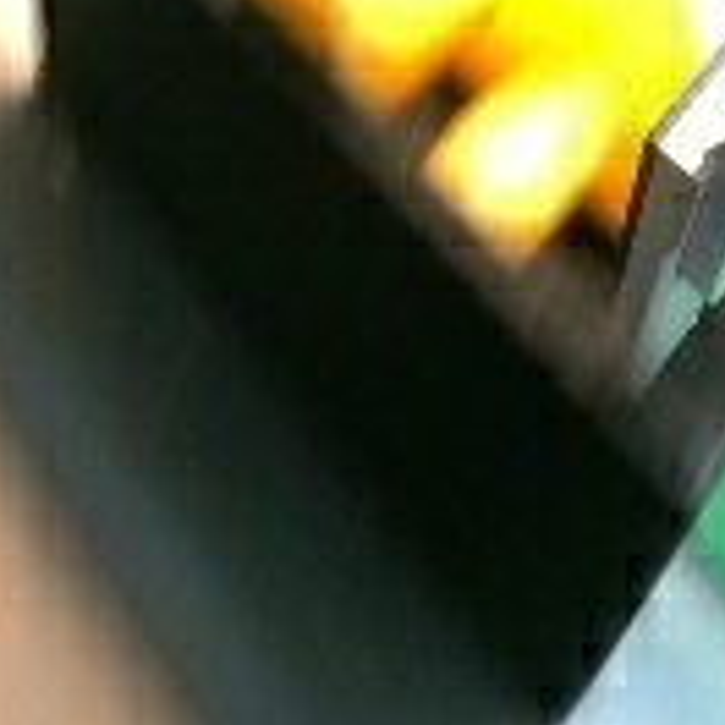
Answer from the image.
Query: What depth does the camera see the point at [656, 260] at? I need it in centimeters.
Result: It's about 12.3 cm away.
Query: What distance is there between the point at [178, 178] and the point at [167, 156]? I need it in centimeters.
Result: 0.3 cm
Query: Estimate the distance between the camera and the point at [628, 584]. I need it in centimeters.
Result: Depth: 9.0 cm.
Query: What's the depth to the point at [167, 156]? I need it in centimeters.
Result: Maybe 12.5 cm.
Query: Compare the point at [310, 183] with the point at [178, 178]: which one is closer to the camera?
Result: Should be the point at [310, 183].
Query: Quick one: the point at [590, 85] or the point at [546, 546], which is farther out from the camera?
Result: the point at [590, 85]
